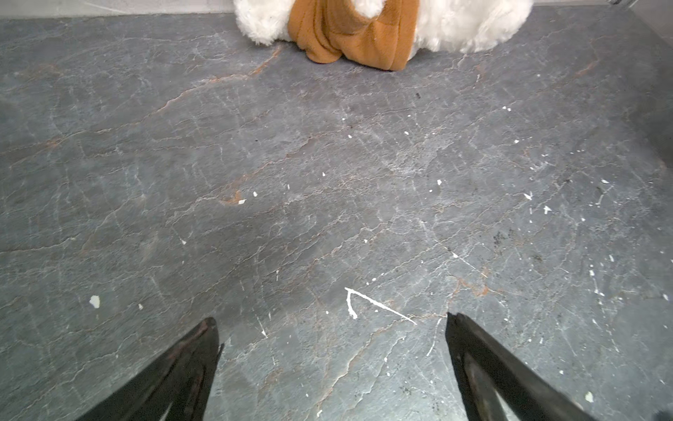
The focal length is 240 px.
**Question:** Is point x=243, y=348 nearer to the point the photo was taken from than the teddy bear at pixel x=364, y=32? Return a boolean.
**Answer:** True

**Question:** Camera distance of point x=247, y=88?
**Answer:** 0.284 m

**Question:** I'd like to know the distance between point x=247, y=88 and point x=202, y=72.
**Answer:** 0.057 m

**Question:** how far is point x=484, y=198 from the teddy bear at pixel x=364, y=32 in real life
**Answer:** 0.220 m

